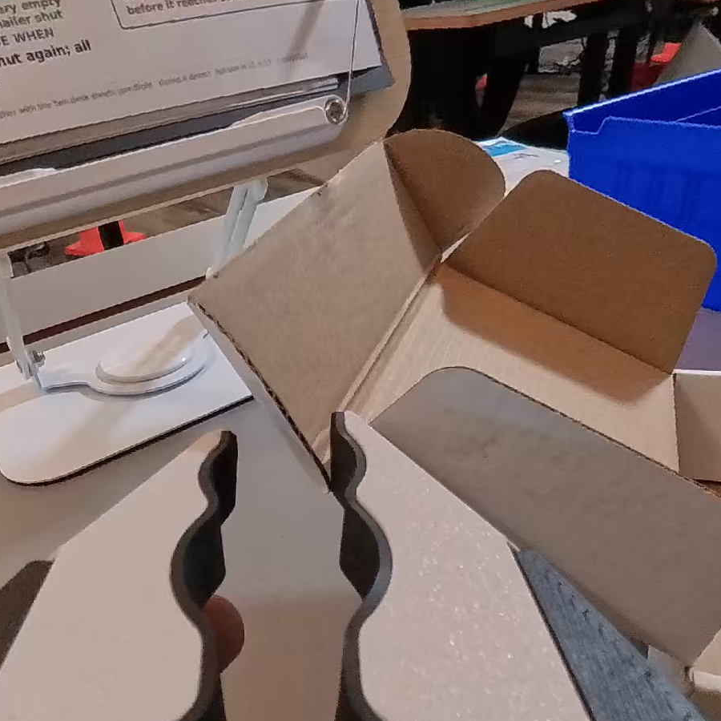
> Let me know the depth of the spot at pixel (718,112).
57.0 cm
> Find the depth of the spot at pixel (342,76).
37.1 cm
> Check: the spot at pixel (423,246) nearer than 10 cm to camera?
No
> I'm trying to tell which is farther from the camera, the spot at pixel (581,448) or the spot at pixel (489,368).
The spot at pixel (489,368)
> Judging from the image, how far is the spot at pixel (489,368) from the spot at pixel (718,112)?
44.5 cm
